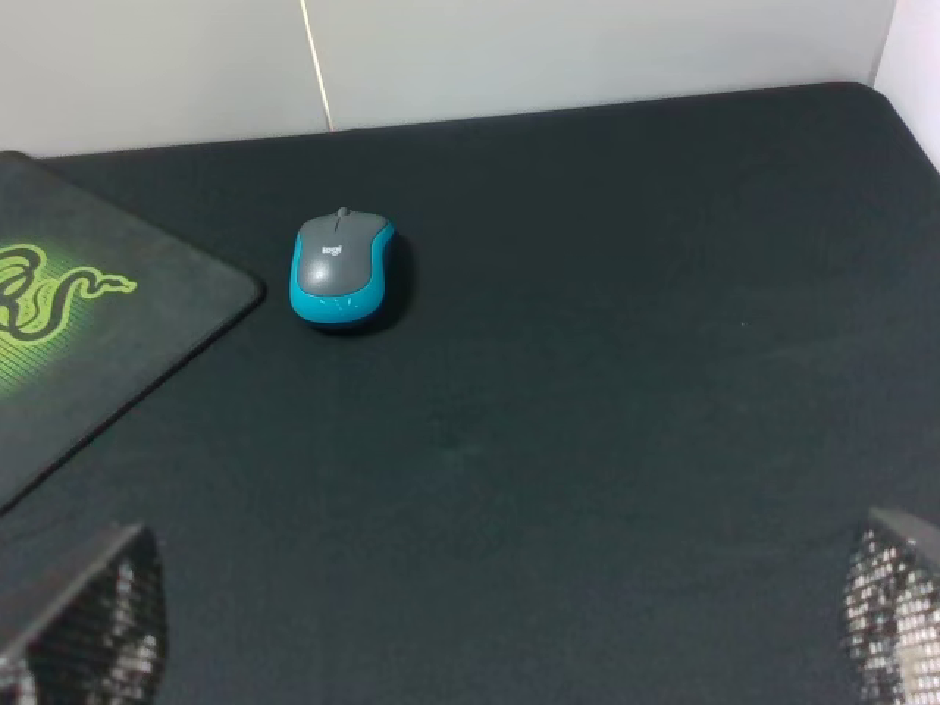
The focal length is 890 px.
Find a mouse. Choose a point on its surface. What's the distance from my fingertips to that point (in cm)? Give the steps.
Where the fingertips would meet: at (491, 577), depth ≈ 12.0 cm
Mouse: at (341, 248), depth ≈ 50.2 cm
Forward = object depth − fingertip depth = 50.2 − 12.0 = 38.2 cm
Right of the fingertips ≈ -7.6 cm
Down from the fingertips ≈ -8.9 cm
Distance = √(forward² + right² + down²) = √(38.2² + (-7.6)² + (-8.9)²) = 40.0 cm
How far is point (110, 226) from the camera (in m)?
0.588
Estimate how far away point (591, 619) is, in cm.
37.8
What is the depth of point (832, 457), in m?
0.424
